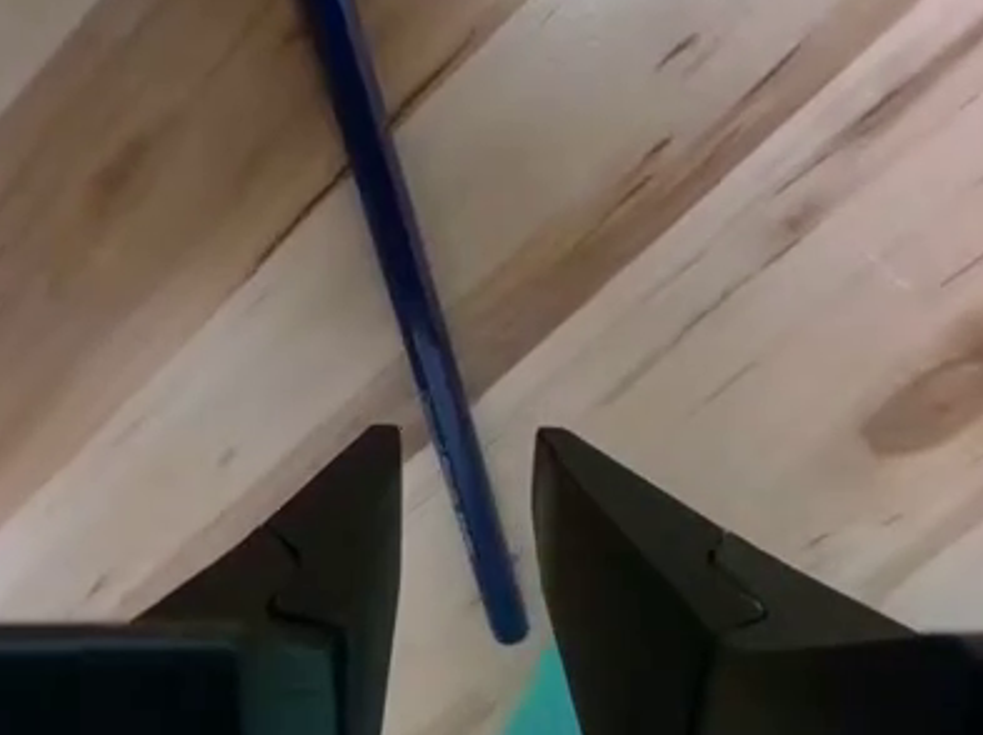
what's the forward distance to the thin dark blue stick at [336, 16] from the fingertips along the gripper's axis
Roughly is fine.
~0.03 metres.

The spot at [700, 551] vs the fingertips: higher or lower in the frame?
Lower.

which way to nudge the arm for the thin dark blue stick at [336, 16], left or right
Left.

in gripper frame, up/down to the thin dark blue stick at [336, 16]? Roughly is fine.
0.06 metres up.

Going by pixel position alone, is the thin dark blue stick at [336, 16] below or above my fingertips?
Above.

